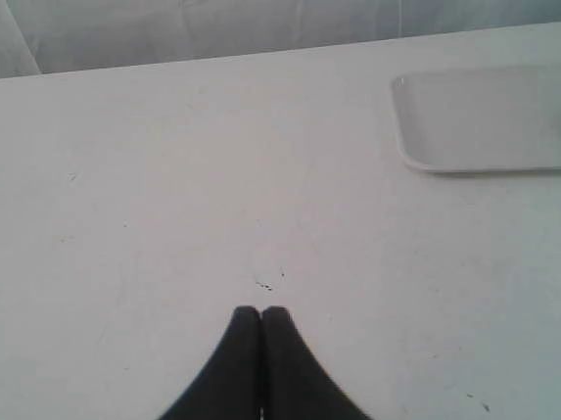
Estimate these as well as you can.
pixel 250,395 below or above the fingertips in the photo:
Below
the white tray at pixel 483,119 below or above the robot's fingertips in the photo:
Above
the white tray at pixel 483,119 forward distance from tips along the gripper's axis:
36.7 cm
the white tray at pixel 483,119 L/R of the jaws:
Right
